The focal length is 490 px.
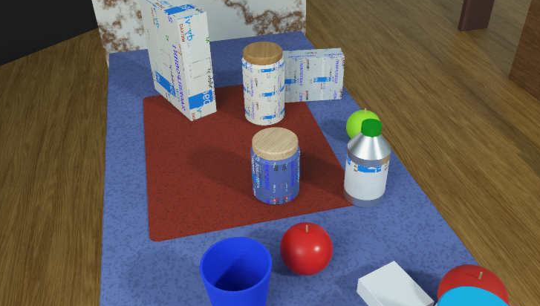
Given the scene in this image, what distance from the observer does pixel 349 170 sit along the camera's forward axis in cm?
74.5

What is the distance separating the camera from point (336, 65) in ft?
3.220

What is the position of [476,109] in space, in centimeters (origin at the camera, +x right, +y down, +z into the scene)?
(110.7, -23.3, 259.1)

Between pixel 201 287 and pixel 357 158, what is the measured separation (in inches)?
11.23

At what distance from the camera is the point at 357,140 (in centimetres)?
72.2

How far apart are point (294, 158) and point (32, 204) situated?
1707 millimetres

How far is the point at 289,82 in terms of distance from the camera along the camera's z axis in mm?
995

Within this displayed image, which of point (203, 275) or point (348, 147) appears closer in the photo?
point (203, 275)

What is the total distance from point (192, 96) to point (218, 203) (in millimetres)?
260

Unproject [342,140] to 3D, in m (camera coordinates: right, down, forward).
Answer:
(0.136, -0.025, 0.917)

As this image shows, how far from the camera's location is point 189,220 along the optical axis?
29.61 inches

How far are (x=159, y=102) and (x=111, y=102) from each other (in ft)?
0.341

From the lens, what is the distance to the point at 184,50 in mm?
886

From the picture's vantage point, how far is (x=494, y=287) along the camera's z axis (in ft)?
1.824

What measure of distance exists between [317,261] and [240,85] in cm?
55.5

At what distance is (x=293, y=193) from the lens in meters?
0.769

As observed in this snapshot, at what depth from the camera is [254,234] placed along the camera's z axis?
73.0 centimetres

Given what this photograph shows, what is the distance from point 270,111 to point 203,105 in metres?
0.140

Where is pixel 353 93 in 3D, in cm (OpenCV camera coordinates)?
(47.5, -33.4, 275.0)
